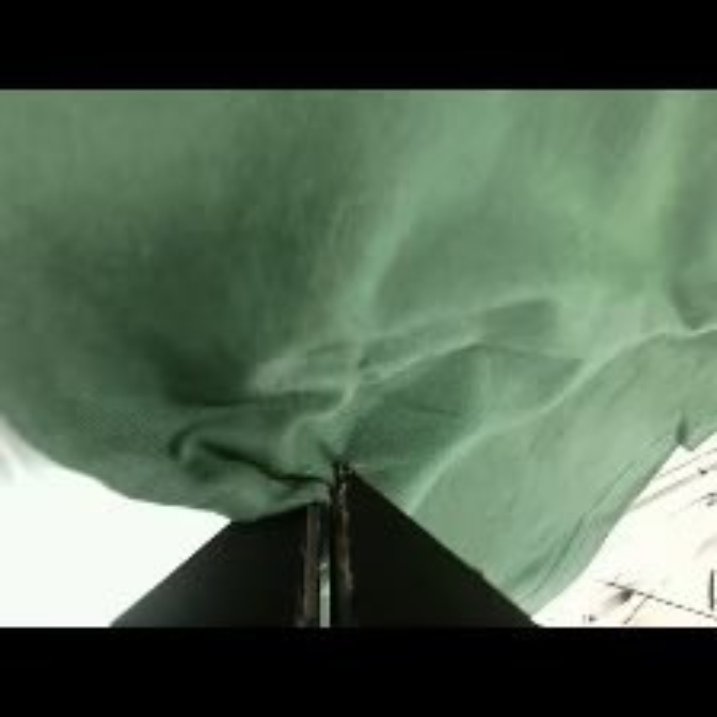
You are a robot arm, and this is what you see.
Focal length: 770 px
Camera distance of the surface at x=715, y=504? Maybe 36.9cm.
